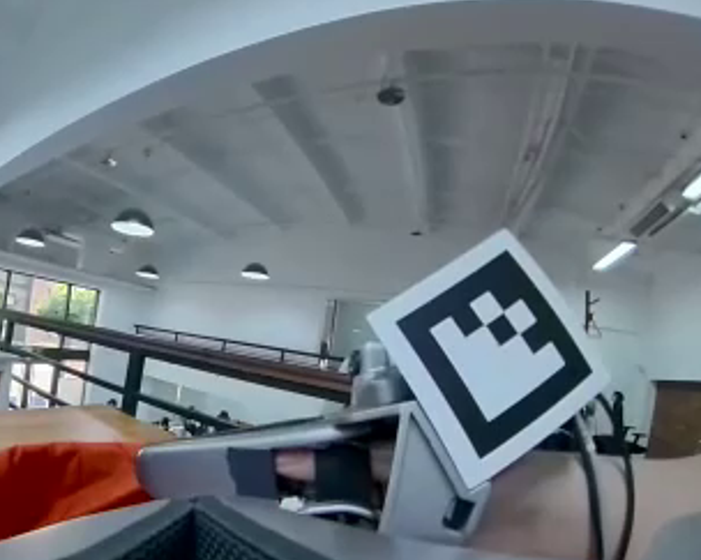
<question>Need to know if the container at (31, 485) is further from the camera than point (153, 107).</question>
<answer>no</answer>
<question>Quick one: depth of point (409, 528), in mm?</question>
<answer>I'd say 103 millimetres.</answer>
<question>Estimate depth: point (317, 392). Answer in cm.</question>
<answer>Approximately 92.9 centimetres.</answer>
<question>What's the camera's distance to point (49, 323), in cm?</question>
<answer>It's roughly 125.8 centimetres from the lens.</answer>
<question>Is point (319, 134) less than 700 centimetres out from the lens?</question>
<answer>yes</answer>
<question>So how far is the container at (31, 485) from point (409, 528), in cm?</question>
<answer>roughly 24.6 centimetres</answer>
